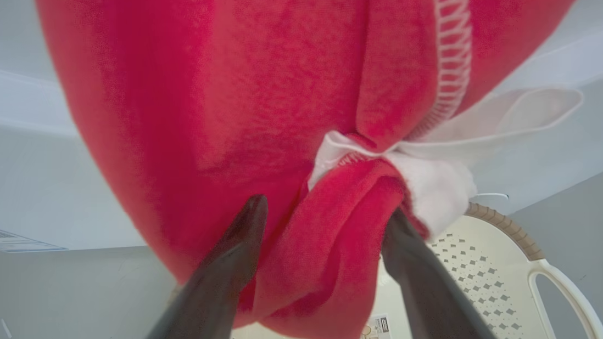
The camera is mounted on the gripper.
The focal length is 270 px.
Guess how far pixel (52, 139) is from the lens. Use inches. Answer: About 5.4 in
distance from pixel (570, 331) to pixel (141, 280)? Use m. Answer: About 0.571 m
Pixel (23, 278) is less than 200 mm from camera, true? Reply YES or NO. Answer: NO
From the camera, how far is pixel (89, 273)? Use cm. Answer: About 31.6 cm
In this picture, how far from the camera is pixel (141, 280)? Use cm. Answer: About 31.4 cm
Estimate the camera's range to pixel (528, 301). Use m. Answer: About 0.175 m
